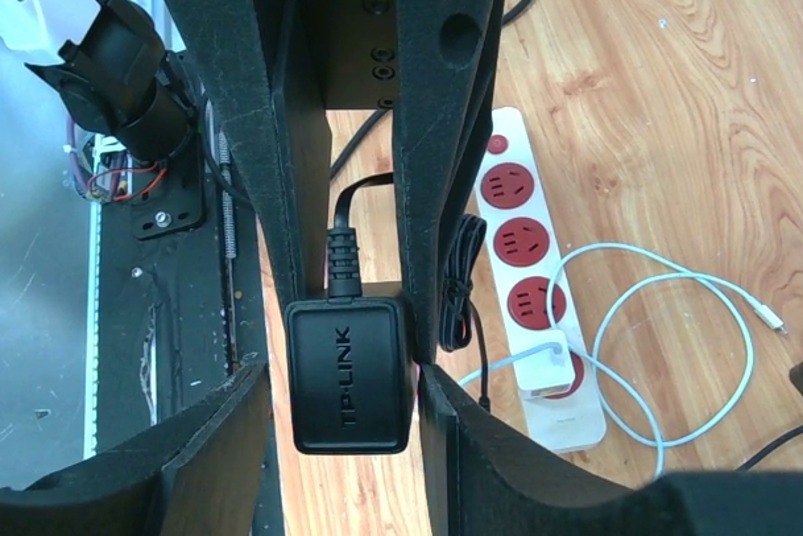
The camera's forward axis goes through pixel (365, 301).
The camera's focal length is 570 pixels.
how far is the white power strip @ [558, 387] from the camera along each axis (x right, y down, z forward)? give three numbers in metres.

(0.112, 0.050, 0.330)

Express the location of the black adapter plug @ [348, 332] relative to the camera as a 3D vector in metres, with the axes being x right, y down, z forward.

(-0.004, 0.007, 0.124)

